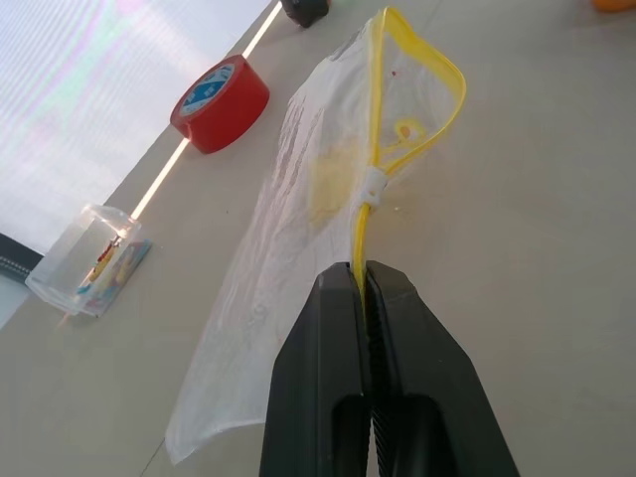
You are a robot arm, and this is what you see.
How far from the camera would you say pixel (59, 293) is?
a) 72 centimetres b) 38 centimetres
b
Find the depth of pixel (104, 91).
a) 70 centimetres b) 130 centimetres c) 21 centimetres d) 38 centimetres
a
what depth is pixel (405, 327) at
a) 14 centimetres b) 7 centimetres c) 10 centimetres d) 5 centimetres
b
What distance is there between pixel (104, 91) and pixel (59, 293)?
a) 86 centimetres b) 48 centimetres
b
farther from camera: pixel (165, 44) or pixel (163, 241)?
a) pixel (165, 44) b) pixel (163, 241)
a
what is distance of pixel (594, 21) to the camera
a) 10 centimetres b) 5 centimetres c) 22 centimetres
c
